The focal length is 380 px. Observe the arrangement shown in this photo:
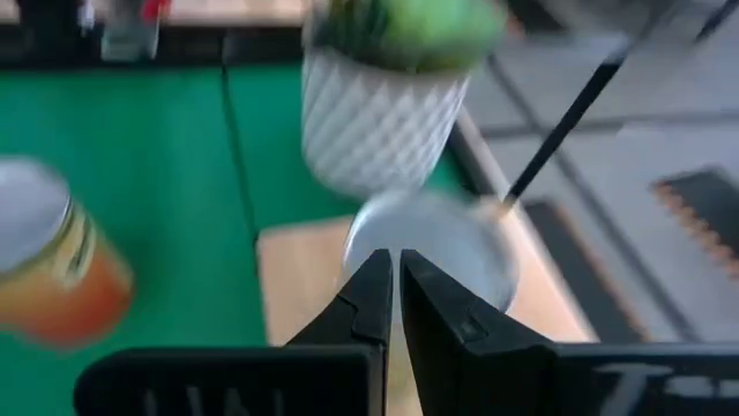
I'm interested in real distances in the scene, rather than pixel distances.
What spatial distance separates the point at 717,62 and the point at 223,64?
3.319 meters

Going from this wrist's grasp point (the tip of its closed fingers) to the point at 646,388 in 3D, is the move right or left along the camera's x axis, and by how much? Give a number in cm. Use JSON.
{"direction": "right", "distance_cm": 1.7}

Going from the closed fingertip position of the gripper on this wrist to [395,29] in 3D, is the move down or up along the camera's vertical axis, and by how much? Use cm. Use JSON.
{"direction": "up", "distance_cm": 12.6}

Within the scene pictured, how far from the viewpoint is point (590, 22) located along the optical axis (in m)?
2.619

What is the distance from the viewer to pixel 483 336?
0.202 ft

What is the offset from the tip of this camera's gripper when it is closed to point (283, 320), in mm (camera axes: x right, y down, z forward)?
(-60, 46, 110)

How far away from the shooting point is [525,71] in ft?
6.684

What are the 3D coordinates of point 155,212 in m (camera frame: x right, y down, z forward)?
(-0.167, 0.003, 0.295)

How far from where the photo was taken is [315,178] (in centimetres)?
33.2

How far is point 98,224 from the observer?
0.282 metres

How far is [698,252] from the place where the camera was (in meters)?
1.435

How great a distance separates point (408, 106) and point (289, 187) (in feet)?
0.436

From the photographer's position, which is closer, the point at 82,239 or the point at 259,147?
the point at 82,239

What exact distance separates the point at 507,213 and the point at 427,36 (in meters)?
0.149

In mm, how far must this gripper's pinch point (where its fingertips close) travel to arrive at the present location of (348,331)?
48

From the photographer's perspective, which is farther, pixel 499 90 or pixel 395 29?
pixel 499 90

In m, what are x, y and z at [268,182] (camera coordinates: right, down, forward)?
(-0.086, -0.023, 0.328)

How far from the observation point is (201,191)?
0.313 metres

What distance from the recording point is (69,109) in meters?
0.345

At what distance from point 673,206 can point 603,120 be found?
1.767 feet

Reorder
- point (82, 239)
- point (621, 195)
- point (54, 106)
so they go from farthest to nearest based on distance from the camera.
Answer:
point (621, 195), point (54, 106), point (82, 239)

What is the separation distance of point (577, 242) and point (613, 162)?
583 mm

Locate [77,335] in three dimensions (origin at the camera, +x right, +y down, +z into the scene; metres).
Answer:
(-0.176, 0.077, 0.227)

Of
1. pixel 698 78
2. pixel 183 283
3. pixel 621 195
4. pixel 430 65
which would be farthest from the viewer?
pixel 698 78

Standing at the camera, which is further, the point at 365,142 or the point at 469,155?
the point at 469,155

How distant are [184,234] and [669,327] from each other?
4.929 ft

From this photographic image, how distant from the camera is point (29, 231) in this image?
0.180 meters
